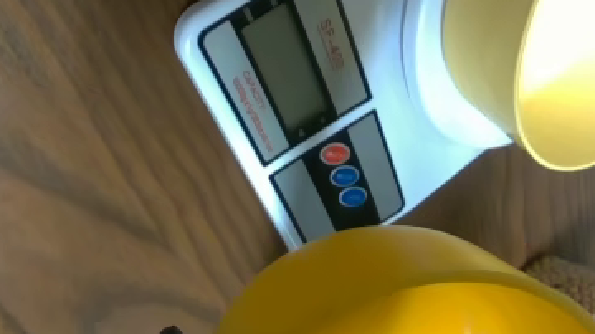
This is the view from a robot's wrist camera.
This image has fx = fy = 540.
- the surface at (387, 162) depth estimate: 264mm.
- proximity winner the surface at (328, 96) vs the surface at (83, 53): The surface at (83, 53).
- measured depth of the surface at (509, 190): 380mm.
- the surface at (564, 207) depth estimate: 433mm.
